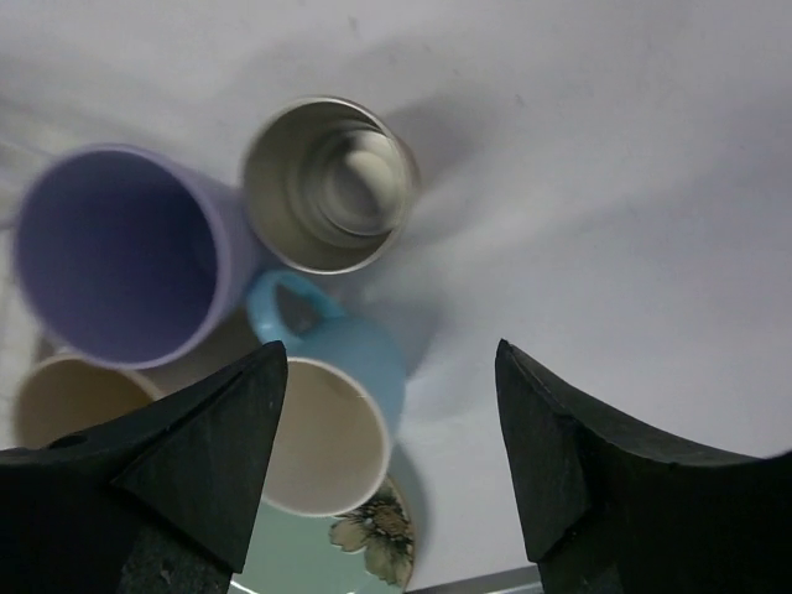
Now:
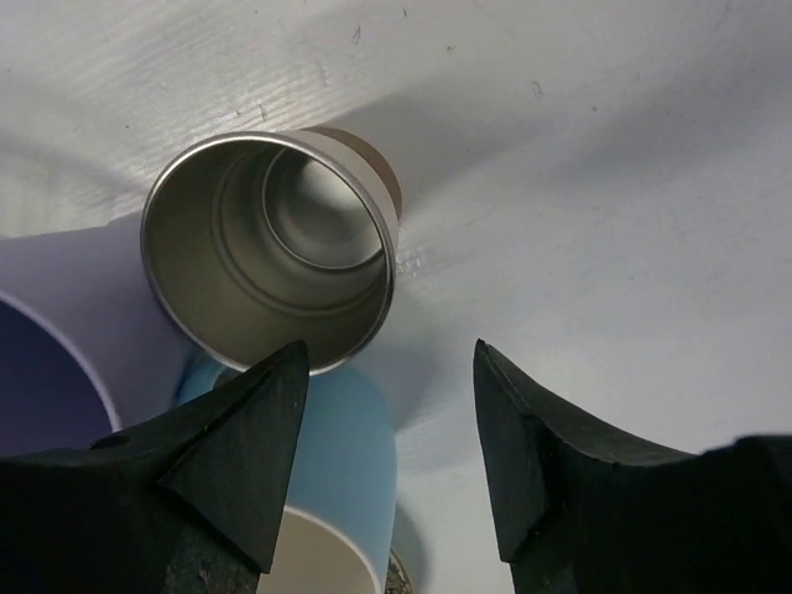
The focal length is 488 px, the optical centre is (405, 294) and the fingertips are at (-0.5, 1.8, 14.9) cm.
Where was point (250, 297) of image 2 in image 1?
[302, 233]
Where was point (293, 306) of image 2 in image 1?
[331, 243]
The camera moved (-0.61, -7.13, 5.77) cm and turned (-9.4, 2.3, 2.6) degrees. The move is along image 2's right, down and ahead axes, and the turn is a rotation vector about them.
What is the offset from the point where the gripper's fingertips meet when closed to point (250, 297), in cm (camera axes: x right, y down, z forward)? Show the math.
In image 1: (302, 233)
Lens distortion: small
Corrected for the turn = (302, 233) rotated by (9.4, -2.3, -2.6) degrees = (273, 154)
Parallax in y = 154 − 297 = -143 px
Pixels from centre = 154 − 294 = -140 px
Depth = (focal length × move down − pixels from centre × move ahead) ÷ parallax = (488 × (-7.13) − (-140) × 5.77) ÷ (-143) = (-3479.44 − (-807.8)) ÷ (-143) = -2671.64 ÷ (-143) = 18.7 cm
Right of the camera = (x − centre x) × depth ÷ focal length = (250 − 405) × 18.7 ÷ 488 = -5.9 cm
Down from the camera = (y − centre y) × depth ÷ focal length = (297 − 294) × 18.7 ÷ 488 = 0.1 cm
From the fingertips = (right, down, depth) − fingertips = (-5.9, 0.1, 18.7) − (-0.5, 1.8, 14.9) = (-5.4, -1.7, 3.8) cm
Would closing now pinch that exact spot? no
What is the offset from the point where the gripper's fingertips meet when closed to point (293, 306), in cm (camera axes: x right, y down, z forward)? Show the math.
In image 1: (331, 243)
Lens distortion: small
Corrected for the turn = (331, 243) rotated by (9.4, -2.3, -2.6) degrees = (304, 163)
Parallax in y = 163 − 306 = -143 px
Pixels from centre = 163 − 294 = -131 px
Depth = (focal length × move down − pixels from centre × move ahead) ÷ parallax = (488 × (-7.13) − (-131) × 5.77) ÷ (-143) = (-3479.44 − (-755.87)) ÷ (-143) = -2723.57 ÷ (-143) = 19.0 cm
Right of the camera = (x − centre x) × depth ÷ focal length = (293 − 405) × 19.0 ÷ 488 = -4.4 cm
Down from the camera = (y − centre y) × depth ÷ focal length = (306 − 294) × 19.0 ÷ 488 = 0.5 cm
From the fingertips = (right, down, depth) − fingertips = (-4.4, 0.5, 19.0) − (-0.5, 1.8, 14.9) = (-3.9, -1.3, 4.1) cm
Would closing now pinch that exact spot? no
